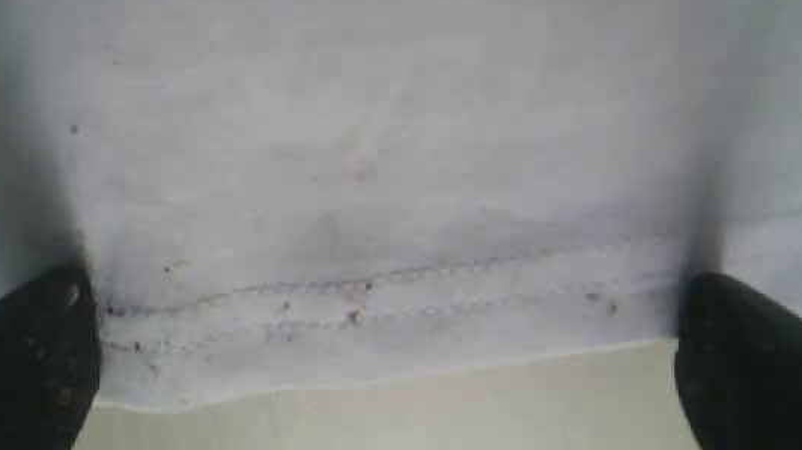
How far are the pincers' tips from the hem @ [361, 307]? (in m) 0.004
